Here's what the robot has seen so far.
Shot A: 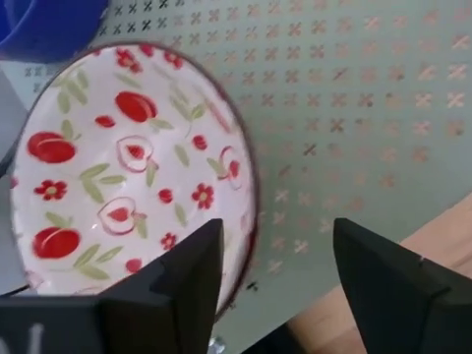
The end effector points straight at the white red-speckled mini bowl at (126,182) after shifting 7.1 centimeters to the left and 0.2 centimeters up.
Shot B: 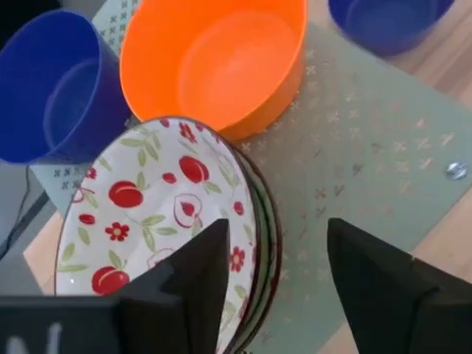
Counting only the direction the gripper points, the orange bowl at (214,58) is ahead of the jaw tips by 14.9 centimeters.
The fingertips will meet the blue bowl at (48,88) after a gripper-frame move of 19.1 centimeters to the left, 3.6 centimeters up and 19.2 centimeters forward.
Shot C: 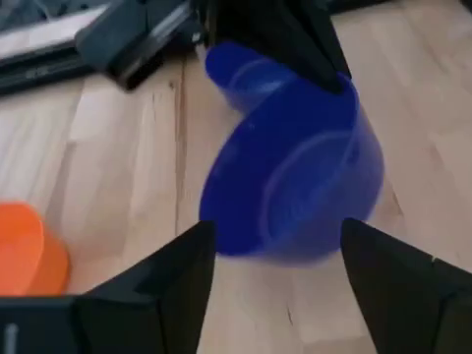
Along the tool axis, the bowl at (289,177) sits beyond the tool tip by 10.2 centimeters.
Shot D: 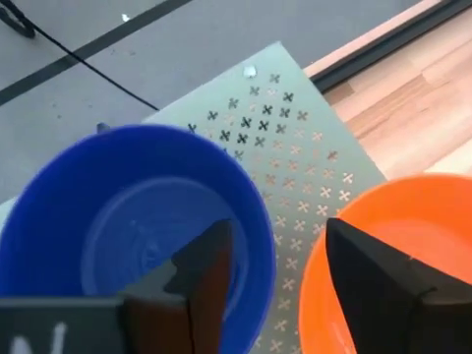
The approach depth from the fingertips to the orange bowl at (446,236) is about 5.3 centimeters.
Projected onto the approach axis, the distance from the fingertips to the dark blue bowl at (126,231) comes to 6.9 centimeters.
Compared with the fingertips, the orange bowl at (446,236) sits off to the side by 9.4 centimeters to the right.
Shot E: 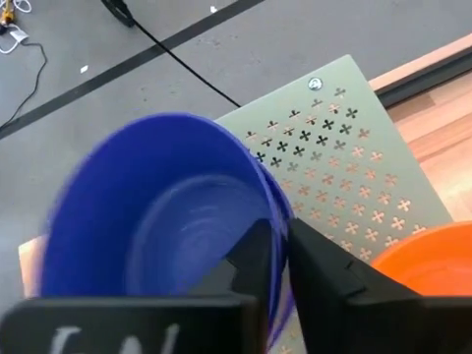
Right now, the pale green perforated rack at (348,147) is 11.1 centimeters from the gripper tips.
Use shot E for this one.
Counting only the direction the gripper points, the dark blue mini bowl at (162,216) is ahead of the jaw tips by 5.4 centimeters.
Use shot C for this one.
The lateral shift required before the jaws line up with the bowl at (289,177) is 1.4 centimeters to the right.
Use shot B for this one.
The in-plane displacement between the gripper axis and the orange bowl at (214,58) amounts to 3.8 centimeters to the left and 6.0 centimeters up.
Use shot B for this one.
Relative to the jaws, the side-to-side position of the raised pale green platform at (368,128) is 5.8 centimeters to the right.
